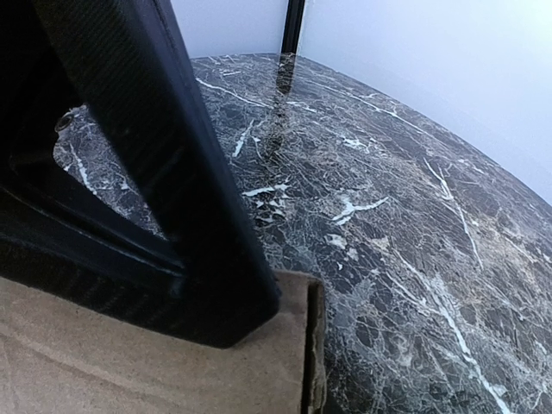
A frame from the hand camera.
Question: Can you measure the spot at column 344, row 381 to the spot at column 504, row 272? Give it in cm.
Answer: about 22.7cm

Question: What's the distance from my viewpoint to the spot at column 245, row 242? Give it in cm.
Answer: about 4.2cm

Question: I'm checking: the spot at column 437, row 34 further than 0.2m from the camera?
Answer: yes

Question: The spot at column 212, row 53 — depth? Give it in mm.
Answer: about 599mm

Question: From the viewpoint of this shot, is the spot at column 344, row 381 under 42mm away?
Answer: no

